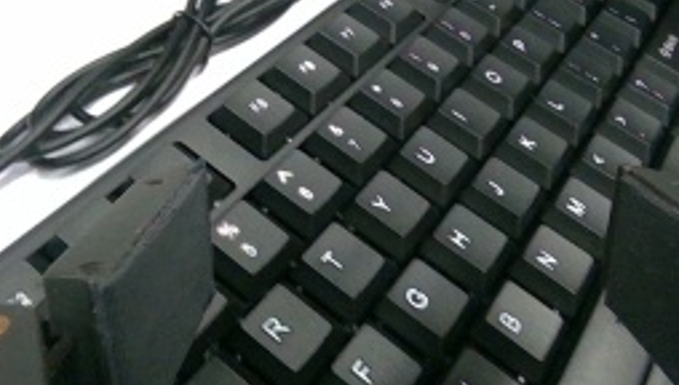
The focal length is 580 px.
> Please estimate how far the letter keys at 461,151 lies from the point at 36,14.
5 inches
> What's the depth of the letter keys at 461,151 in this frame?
6 inches
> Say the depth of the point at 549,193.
6 inches
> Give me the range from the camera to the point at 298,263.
5 inches
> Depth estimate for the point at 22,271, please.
5 inches
